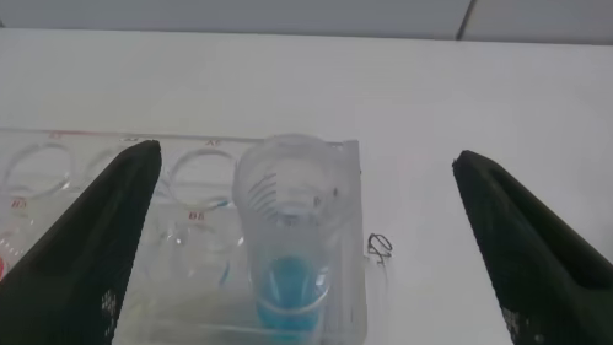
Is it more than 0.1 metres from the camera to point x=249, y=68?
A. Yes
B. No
A
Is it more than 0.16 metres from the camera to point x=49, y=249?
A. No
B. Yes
A
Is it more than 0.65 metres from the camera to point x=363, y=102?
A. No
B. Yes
A
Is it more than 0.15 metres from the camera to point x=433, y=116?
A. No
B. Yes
B
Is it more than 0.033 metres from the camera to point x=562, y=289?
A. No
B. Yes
B
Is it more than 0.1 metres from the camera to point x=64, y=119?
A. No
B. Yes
B
